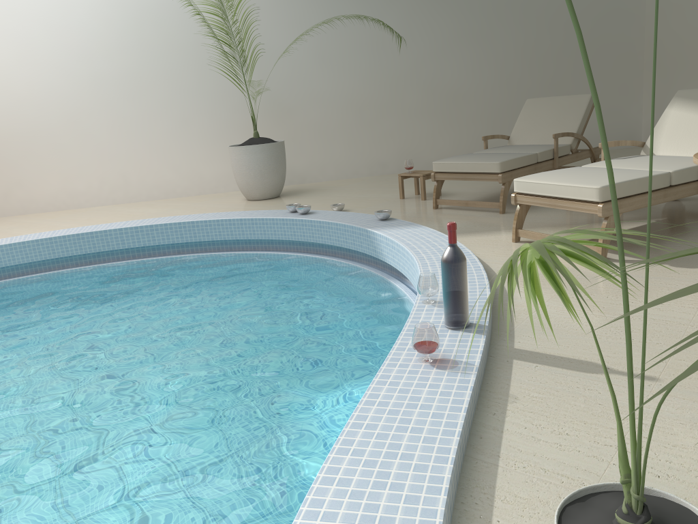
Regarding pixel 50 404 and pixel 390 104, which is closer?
pixel 50 404

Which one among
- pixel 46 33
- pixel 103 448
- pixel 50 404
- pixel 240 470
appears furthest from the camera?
pixel 46 33

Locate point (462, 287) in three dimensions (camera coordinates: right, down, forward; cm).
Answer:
(45, 10, 242)

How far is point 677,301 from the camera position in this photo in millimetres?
2747

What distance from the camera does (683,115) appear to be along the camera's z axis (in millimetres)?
4398

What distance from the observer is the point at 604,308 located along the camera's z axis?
2.75m

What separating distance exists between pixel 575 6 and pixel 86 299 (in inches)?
279

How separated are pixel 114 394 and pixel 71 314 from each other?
5.20ft

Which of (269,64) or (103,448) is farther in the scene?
(269,64)

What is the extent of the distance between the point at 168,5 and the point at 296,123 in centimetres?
209

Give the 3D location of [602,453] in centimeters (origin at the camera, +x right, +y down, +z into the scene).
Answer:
(71, 54, 170)

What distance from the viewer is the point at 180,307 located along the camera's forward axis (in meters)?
4.23

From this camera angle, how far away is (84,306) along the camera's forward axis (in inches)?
177

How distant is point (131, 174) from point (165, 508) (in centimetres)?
653

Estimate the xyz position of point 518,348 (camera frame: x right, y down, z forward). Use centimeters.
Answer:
(68, 35, 243)

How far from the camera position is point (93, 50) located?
24.5ft

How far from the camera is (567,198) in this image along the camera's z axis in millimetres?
3627

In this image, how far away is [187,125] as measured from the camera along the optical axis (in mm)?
7817

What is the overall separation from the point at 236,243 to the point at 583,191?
3.35 metres

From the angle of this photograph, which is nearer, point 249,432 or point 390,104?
point 249,432

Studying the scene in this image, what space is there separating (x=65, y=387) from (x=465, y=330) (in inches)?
81.5

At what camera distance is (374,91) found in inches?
315

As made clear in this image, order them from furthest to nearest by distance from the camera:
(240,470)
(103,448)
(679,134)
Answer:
(679,134) > (103,448) > (240,470)
